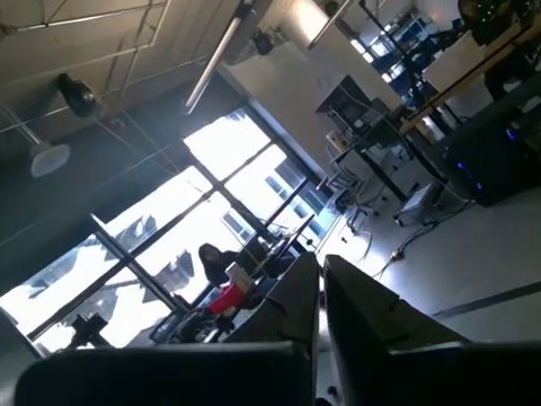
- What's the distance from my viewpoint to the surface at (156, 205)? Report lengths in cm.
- 417.9 cm
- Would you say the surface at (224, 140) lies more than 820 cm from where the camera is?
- no
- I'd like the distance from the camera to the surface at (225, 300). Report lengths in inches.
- 106.2 in
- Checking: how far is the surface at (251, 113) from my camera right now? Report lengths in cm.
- 525.0 cm
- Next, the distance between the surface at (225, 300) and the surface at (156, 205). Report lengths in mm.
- 1889 mm
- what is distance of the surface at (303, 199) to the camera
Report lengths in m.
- 5.011 m
